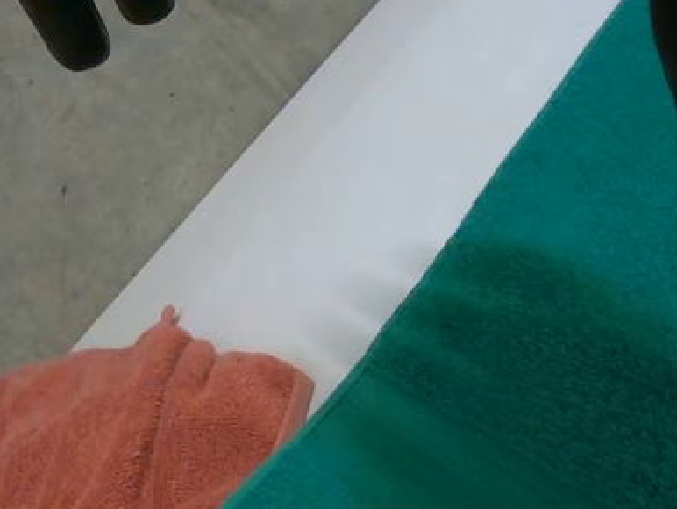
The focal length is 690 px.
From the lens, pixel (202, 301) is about 473 millimeters away.
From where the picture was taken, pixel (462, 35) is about 456 millimeters away.
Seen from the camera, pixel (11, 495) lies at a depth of 332 millimeters.
